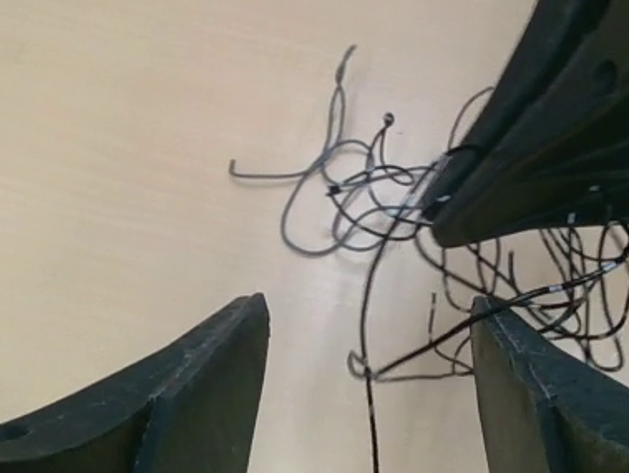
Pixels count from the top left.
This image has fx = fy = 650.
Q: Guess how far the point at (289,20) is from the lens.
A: Approximately 39 centimeters
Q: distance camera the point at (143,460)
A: Approximately 8 centimeters
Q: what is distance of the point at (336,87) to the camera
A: Approximately 37 centimeters
